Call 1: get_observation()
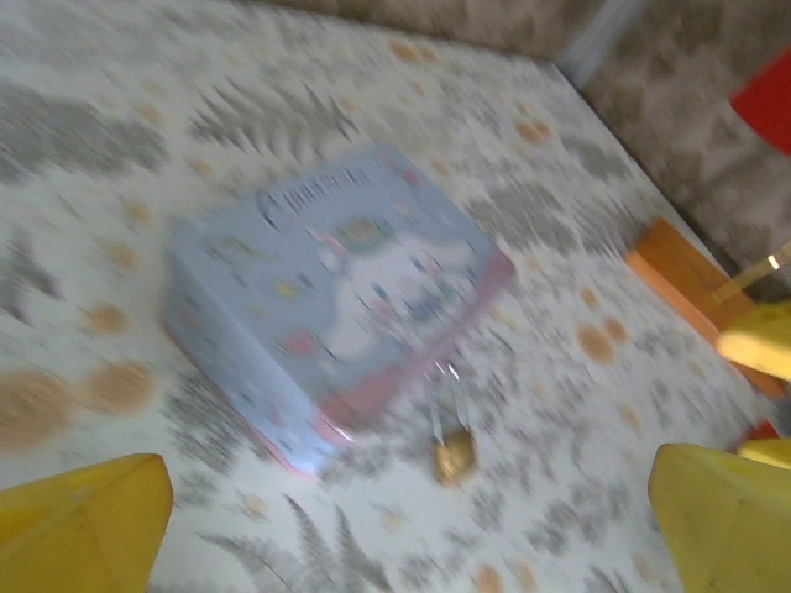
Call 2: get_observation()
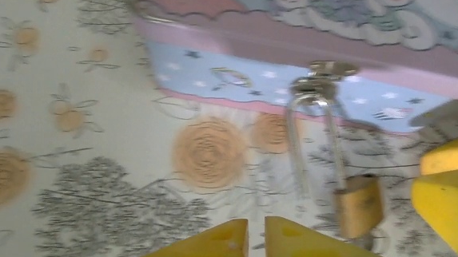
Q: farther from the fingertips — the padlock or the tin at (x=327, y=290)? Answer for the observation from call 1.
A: the padlock
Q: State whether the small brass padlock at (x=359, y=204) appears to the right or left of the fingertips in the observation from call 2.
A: right
